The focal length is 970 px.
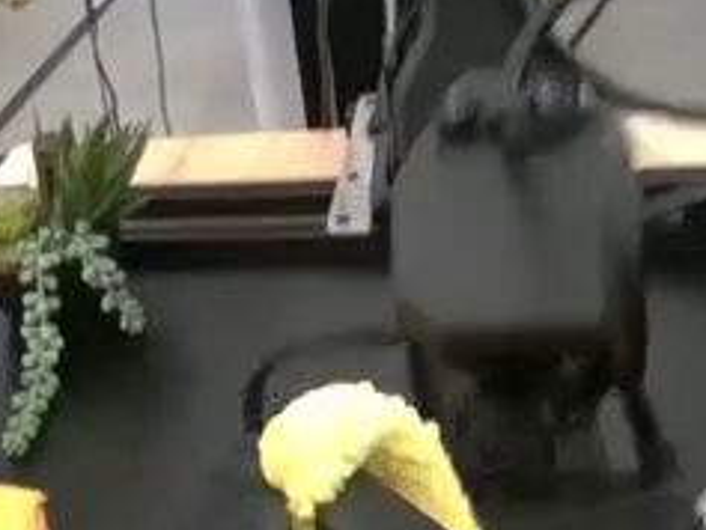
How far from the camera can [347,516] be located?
0.274ft

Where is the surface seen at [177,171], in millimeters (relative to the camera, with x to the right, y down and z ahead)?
(-135, -71, 727)

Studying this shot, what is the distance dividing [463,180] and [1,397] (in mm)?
378

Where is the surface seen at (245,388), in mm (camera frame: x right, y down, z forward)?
(-60, 68, 526)

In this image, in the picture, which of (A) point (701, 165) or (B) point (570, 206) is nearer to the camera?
(B) point (570, 206)

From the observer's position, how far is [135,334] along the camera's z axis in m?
0.575

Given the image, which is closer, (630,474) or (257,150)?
(630,474)

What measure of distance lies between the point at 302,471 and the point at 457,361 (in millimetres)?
183

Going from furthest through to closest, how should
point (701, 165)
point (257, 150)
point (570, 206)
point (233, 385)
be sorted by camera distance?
point (257, 150), point (701, 165), point (233, 385), point (570, 206)

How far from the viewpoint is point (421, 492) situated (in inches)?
4.12

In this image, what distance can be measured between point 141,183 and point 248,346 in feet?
0.701

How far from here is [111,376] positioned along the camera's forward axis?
0.545 m

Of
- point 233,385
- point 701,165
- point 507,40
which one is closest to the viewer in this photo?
point 507,40

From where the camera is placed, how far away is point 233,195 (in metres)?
0.670

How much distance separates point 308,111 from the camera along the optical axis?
6.776ft

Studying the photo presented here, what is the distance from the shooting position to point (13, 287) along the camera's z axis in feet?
1.812

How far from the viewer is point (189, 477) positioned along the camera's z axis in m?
0.475

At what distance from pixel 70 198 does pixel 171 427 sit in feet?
0.497

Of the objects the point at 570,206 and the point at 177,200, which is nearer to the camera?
the point at 570,206

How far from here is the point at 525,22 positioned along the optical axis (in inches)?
13.19

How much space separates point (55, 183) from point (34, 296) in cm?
6.9

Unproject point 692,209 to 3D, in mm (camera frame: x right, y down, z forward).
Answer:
(189, -30, 586)

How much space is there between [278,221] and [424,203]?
389 mm
